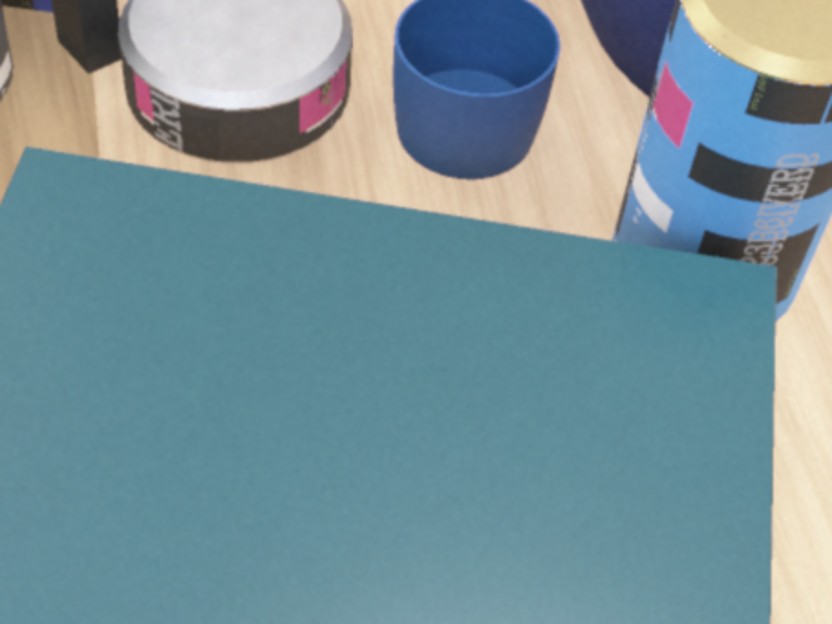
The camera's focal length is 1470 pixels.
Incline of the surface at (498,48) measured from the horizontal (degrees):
85°
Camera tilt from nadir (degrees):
39°
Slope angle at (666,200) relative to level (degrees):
90°
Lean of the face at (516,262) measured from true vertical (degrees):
90°
